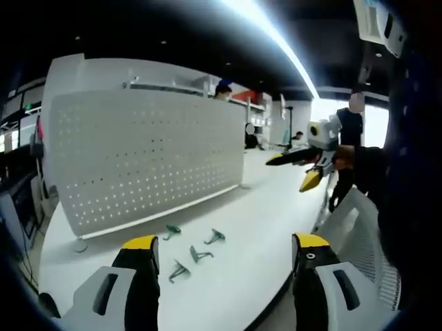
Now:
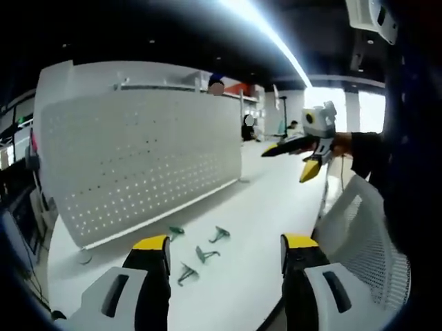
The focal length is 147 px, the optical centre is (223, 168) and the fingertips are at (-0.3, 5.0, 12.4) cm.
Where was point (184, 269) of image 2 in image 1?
[176, 266]
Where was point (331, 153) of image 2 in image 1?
[332, 165]
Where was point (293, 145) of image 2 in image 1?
[297, 156]
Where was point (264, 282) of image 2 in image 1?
[259, 285]
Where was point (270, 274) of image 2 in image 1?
[267, 278]
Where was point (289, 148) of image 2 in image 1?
[293, 159]
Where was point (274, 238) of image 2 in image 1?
[273, 244]
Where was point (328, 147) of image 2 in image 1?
[330, 160]
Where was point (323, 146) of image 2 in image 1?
[325, 158]
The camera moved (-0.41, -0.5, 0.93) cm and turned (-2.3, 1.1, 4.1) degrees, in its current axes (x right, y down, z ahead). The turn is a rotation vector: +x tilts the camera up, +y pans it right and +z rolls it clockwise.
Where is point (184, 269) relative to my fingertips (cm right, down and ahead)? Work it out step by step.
Same point in image 1: (176, 266)
Lens distortion: too large to triangulate
Depth ≈ 23.3 cm
Right of the camera ≈ -7.7 cm
Down from the camera ≈ 20.0 cm
From the fingertips = (right, down, depth) - fingertips = (-7.7, 20.0, 23.3) - (-0.3, 5.0, 12.4) = (-7.4, 15.0, 10.9) cm
Between the fingers? no
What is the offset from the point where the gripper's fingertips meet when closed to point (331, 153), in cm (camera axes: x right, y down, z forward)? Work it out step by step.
Same point in image 1: (332, 165)
Lens distortion: too large to triangulate
Depth ≈ 23.6 cm
Right of the camera ≈ 21.7 cm
Down from the camera ≈ -3.0 cm
From the fingertips = (right, down, depth) - fingertips = (21.7, -3.0, 23.6) - (-0.3, 5.0, 12.4) = (22.0, -8.0, 11.2) cm
Between the fingers? no
